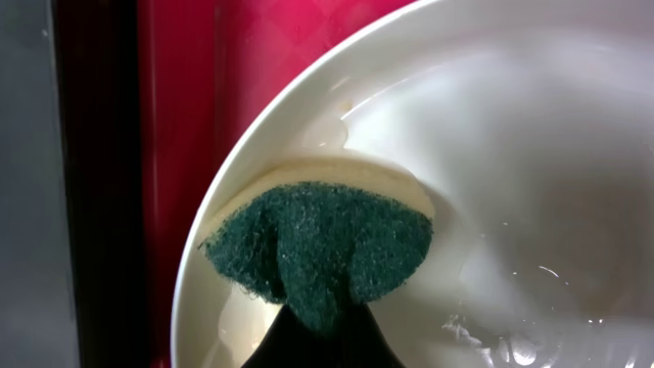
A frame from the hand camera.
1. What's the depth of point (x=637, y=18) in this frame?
Around 8.1 centimetres.
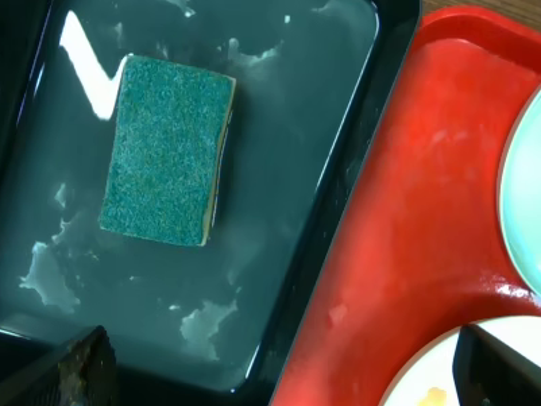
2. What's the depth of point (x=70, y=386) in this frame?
Around 8.0 centimetres.
